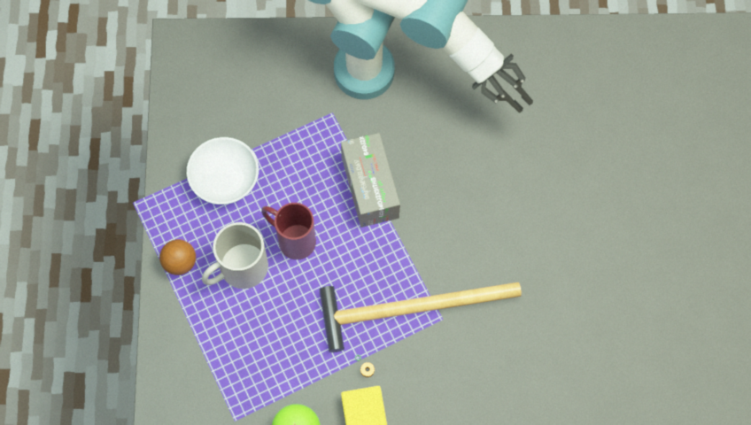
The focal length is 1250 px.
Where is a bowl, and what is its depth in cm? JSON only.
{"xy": [222, 170], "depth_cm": 220.7}
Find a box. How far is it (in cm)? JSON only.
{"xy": [370, 180], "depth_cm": 213.2}
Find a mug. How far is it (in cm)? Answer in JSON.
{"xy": [293, 226], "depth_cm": 217.4}
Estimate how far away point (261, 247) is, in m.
2.119
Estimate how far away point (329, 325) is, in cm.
209.3
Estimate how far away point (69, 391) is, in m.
2.952
